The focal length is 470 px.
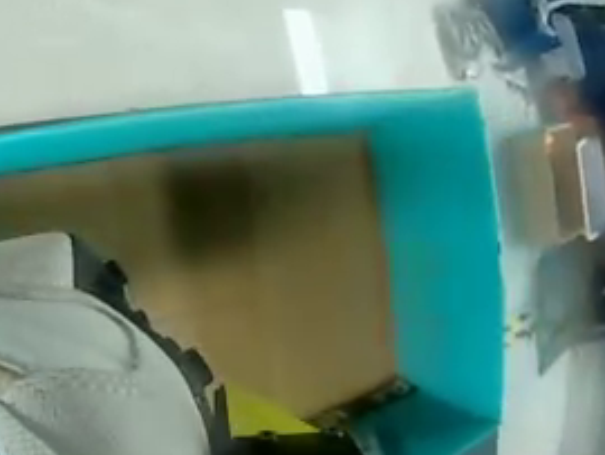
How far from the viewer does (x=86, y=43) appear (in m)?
0.370

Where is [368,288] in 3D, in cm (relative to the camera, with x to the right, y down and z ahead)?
(6.8, 6.0, 47.4)

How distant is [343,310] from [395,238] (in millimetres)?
86

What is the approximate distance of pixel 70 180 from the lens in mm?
330

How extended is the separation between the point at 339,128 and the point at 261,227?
116 mm

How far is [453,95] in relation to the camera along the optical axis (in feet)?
1.061

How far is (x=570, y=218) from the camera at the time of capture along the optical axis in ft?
5.922

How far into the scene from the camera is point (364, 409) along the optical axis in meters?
0.451

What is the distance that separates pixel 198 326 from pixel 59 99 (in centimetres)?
22.9

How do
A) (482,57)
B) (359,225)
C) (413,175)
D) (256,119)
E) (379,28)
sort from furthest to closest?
(482,57), (379,28), (359,225), (413,175), (256,119)

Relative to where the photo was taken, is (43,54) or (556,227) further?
(556,227)

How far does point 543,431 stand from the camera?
211.0cm

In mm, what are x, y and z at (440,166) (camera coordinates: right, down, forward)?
(118, -49, 388)

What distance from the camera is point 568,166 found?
5.850ft

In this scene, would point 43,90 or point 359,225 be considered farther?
point 359,225

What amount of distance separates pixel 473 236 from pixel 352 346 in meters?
0.172

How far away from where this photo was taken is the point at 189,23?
454 millimetres
